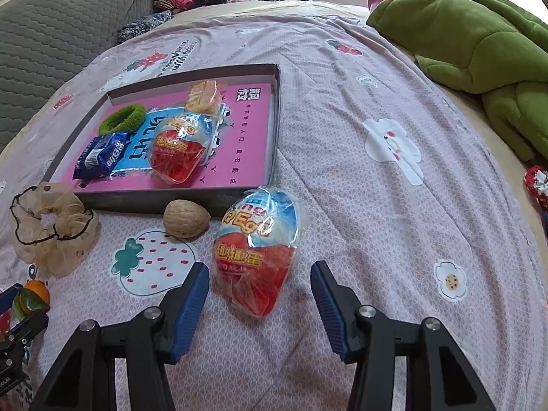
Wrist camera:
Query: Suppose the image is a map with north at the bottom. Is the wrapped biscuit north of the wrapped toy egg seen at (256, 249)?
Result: no
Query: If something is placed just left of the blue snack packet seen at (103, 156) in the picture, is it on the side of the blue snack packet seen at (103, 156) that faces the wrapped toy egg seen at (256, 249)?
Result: no
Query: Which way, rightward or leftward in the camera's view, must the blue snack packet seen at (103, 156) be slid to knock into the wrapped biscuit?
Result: rightward
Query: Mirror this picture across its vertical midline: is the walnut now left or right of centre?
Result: right
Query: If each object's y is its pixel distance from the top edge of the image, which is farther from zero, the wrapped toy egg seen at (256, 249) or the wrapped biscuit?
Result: the wrapped toy egg
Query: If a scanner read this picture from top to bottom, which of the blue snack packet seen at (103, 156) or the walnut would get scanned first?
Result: the blue snack packet
